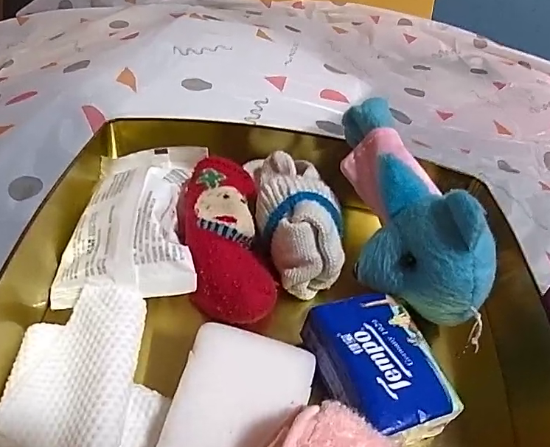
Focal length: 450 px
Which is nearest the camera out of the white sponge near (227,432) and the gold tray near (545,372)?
the white sponge
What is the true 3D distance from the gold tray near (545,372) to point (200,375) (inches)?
7.1 inches
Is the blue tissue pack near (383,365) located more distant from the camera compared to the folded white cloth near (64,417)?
yes
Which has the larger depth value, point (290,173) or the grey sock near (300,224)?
point (290,173)
